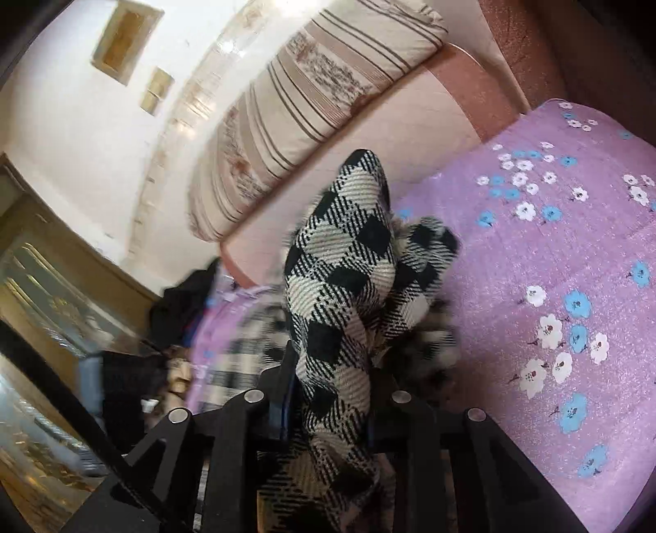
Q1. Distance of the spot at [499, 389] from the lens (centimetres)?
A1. That's 13.7 cm.

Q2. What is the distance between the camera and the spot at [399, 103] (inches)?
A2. Roughly 12.5 in.

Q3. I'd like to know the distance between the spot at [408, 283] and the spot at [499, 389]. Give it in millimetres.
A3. About 122 mm.

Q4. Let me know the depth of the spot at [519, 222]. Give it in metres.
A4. 0.197 m, roughly.

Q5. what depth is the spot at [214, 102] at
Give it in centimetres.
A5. Somewhere near 54.2 cm.

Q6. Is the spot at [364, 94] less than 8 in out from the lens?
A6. No

